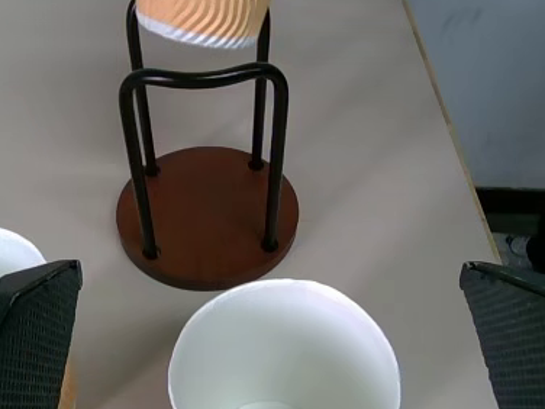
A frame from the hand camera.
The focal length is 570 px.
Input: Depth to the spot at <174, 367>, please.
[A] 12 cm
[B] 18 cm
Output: [B]
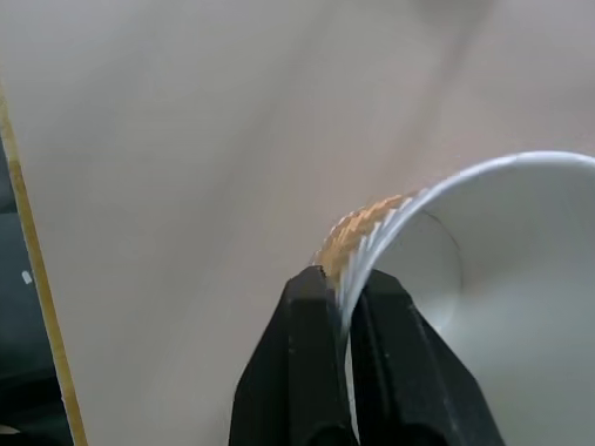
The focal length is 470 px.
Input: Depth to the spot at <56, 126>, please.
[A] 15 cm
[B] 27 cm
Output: [A]
